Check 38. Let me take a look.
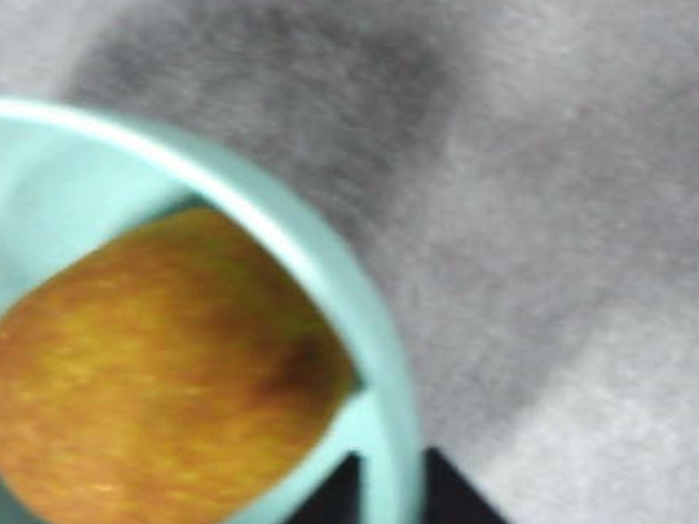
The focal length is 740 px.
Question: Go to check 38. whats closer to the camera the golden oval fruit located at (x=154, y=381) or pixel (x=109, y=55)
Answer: The golden oval fruit located at (x=154, y=381)

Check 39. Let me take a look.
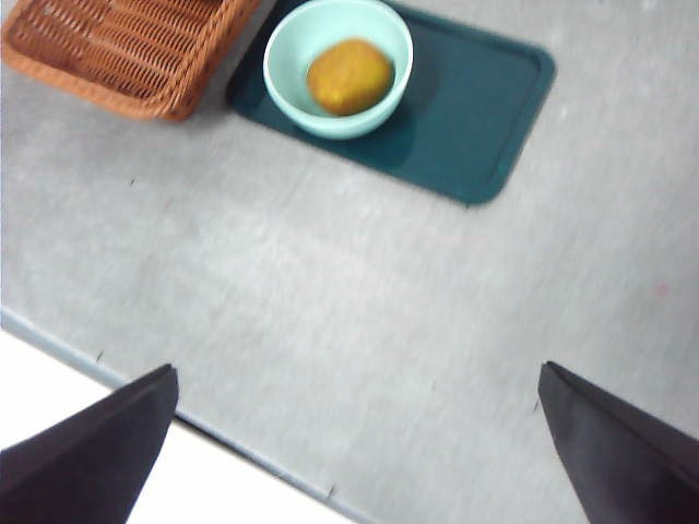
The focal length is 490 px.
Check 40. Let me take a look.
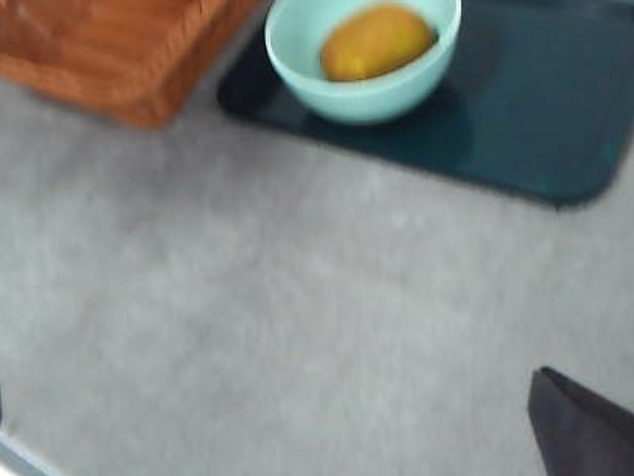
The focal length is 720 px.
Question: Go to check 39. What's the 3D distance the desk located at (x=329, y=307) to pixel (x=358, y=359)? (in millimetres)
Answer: 47 mm

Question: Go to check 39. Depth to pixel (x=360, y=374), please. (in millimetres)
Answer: 382 mm

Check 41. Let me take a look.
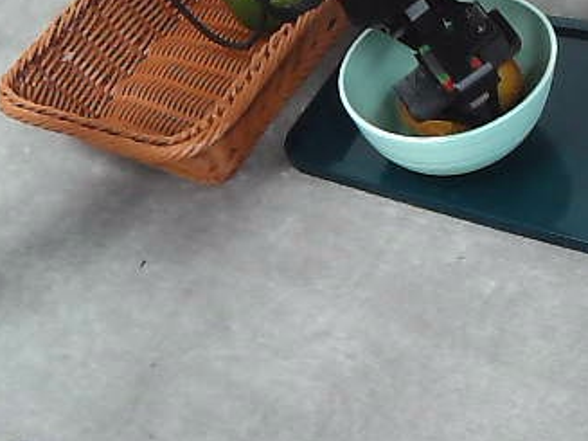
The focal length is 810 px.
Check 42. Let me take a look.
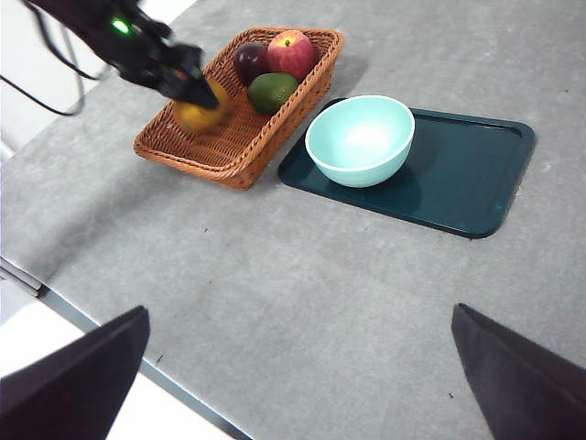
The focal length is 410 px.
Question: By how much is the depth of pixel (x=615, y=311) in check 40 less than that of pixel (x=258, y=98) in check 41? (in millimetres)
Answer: 141 mm

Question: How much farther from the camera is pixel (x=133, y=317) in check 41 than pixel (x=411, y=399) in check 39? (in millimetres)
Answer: 106 mm

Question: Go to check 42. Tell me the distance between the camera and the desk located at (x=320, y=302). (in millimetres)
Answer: 402 mm

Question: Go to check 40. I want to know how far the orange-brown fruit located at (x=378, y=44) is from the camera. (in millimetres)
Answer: 447 mm

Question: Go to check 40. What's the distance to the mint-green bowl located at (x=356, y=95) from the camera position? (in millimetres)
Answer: 418 mm

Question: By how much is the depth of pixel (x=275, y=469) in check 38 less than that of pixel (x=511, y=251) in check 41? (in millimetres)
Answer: 299 mm

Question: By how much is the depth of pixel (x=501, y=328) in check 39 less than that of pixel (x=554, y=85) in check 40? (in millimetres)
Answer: 72 mm

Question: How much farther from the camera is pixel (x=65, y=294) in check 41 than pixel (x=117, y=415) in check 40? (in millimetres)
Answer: 115 mm

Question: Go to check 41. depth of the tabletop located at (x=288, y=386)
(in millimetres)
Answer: 415 mm

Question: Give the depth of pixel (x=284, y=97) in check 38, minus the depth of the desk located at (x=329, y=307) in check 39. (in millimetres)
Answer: -250 mm

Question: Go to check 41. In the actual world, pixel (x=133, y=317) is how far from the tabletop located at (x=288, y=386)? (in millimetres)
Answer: 114 mm

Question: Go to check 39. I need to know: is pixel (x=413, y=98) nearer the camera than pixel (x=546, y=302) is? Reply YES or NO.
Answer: NO

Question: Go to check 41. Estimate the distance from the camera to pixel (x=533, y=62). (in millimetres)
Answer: 451 mm

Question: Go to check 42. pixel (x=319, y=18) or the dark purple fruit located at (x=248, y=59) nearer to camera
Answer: The dark purple fruit located at (x=248, y=59)

